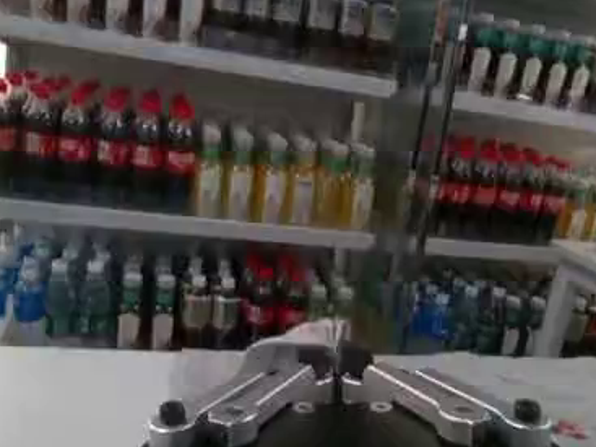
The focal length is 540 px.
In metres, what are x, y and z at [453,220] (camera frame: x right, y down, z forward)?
(0.397, -0.008, 1.364)

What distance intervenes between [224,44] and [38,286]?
65.5 centimetres

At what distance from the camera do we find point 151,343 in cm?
122.5

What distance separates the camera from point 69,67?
4.492ft

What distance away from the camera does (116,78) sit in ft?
4.59

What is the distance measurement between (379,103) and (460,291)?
597mm

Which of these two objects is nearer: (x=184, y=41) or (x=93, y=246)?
(x=184, y=41)

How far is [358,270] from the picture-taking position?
136.5 cm

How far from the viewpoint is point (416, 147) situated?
1.15 metres

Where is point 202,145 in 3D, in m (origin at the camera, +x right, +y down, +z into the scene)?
(-0.210, -0.171, 1.179)

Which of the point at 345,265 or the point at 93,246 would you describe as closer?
the point at 93,246

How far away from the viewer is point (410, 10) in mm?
1214

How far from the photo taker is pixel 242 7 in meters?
1.16

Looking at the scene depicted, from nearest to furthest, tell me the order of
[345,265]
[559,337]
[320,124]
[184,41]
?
[184,41] → [559,337] → [345,265] → [320,124]

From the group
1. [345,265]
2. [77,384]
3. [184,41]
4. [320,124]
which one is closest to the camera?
[77,384]

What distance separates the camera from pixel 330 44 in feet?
4.01

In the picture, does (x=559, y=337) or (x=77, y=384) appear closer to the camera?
(x=77, y=384)

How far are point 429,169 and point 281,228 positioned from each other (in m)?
0.35

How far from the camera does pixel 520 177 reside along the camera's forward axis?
1370mm

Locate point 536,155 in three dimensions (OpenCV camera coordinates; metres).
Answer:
(0.672, -0.192, 1.503)

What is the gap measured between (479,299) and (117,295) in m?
0.91

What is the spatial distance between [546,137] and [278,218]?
102.3 centimetres

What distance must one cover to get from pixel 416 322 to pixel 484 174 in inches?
16.23
